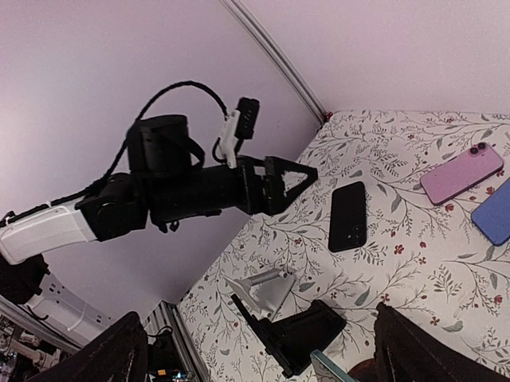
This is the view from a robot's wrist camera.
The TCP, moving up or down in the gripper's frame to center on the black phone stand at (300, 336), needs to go 27.2 centimetres down.
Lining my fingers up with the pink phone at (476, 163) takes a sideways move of 36.0 centimetres to the right.
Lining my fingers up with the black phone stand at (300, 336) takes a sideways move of 6.6 centimetres to the right.
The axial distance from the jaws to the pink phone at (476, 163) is 26.1 centimetres.
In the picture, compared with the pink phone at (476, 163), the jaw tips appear lower.
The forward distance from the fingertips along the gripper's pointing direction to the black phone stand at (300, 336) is 17.6 centimetres.
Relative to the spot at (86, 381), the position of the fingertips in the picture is higher.
